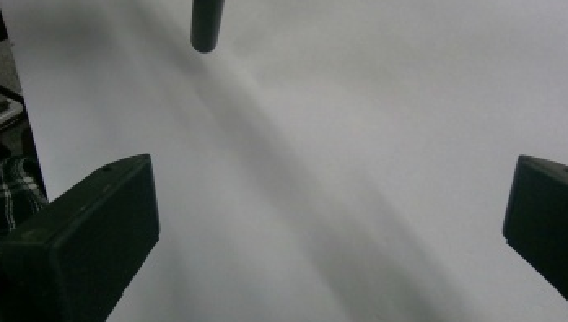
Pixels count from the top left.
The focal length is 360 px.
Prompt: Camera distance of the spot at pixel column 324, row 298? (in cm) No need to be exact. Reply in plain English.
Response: 14 centimeters from the camera.

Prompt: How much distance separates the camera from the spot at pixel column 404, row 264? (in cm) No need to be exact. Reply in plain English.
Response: 14 centimeters.

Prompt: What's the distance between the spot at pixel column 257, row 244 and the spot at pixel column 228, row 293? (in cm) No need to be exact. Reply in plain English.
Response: About 2 centimeters, straight-line.

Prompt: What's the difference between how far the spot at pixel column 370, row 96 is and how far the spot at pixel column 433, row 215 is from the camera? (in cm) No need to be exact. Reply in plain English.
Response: It's 3 centimeters farther away.

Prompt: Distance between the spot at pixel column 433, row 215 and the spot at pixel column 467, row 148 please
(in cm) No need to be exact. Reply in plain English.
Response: Just about 4 centimeters.

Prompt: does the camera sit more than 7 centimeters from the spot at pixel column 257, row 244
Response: Yes

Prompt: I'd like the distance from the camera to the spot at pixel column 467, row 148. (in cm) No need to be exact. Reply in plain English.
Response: The depth is 15 centimeters.

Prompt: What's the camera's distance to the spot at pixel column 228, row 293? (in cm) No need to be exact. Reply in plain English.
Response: The depth is 15 centimeters.

